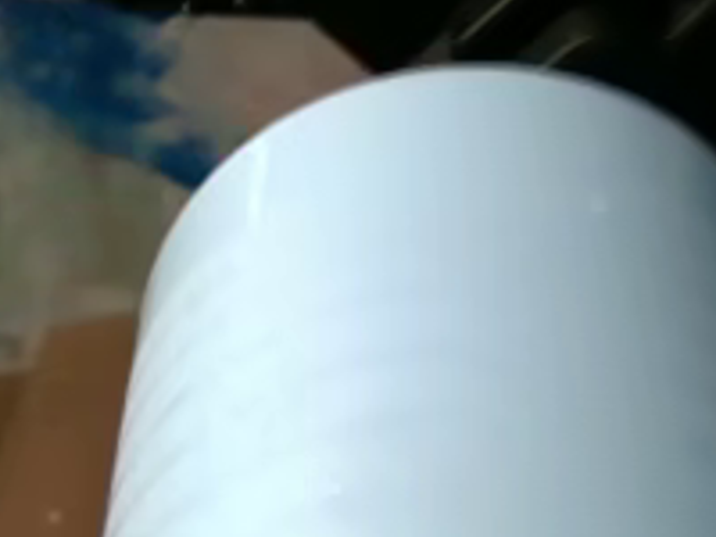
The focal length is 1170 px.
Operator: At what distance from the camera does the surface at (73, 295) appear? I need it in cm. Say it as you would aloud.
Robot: One hundred one centimetres.
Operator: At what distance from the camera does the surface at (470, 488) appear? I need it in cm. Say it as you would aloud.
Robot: Seven centimetres.
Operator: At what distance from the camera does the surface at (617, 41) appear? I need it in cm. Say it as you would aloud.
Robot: Fifteen centimetres.
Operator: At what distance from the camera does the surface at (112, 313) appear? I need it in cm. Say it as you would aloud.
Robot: One hundred centimetres.
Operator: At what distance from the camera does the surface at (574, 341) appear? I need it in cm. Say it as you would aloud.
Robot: Eight centimetres.
